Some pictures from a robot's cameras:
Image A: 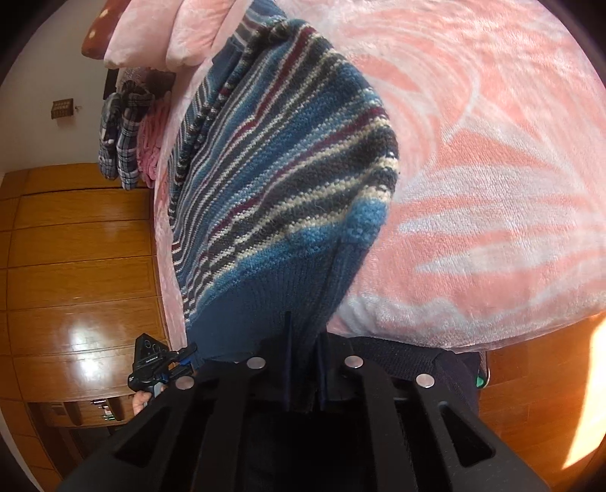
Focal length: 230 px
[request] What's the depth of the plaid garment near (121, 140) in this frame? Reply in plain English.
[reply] In camera coordinates, the plaid garment near (121, 140) has a depth of 71.9 centimeters.
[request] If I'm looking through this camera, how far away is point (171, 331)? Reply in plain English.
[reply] The distance between the camera and point (171, 331) comes out to 73.0 centimeters.
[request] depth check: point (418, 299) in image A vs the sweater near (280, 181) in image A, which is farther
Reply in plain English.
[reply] Checking point (418, 299) in image A against the sweater near (280, 181) in image A, the farther from the camera turns out to be the sweater near (280, 181) in image A.
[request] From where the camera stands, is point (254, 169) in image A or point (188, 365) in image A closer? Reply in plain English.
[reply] Between point (254, 169) in image A and point (188, 365) in image A, the one closer to the camera is point (254, 169) in image A.
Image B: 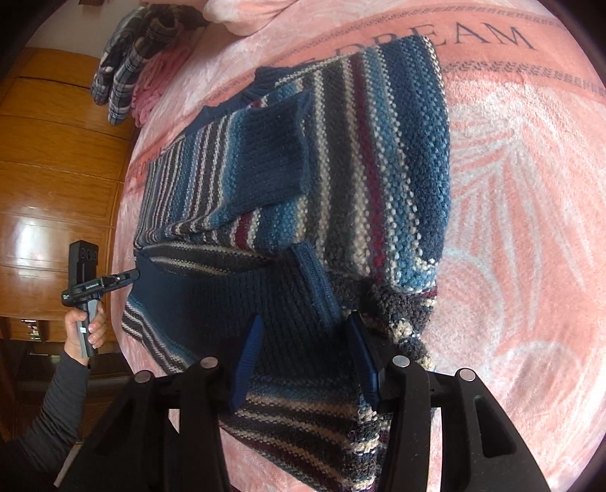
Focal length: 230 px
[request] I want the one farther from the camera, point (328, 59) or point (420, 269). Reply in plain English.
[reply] Ranking point (328, 59) and point (420, 269) by depth, the farther comes out as point (328, 59).
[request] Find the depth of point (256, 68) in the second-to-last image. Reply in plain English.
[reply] The range from the camera to point (256, 68) in the second-to-last image is 20.9 centimeters.
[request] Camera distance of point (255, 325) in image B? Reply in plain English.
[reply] Looking through the camera, point (255, 325) in image B is about 10.3 centimeters away.
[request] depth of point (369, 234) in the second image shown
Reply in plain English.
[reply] The distance between the lens and point (369, 234) in the second image shown is 10.9 centimeters.
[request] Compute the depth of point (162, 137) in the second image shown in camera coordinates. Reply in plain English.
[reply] From the lens, point (162, 137) in the second image shown is about 42.1 centimeters away.
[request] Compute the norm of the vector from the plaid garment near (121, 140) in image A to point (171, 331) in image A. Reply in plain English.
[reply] A straight line from the plaid garment near (121, 140) in image A to point (171, 331) in image A would be 88.8 centimeters long.
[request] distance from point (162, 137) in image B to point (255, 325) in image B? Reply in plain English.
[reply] A straight line from point (162, 137) in image B to point (255, 325) in image B would be 54.6 centimeters long.
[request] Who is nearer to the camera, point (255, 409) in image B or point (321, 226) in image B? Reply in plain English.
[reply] The nearer to the camera, of point (255, 409) in image B and point (321, 226) in image B, is point (321, 226) in image B.
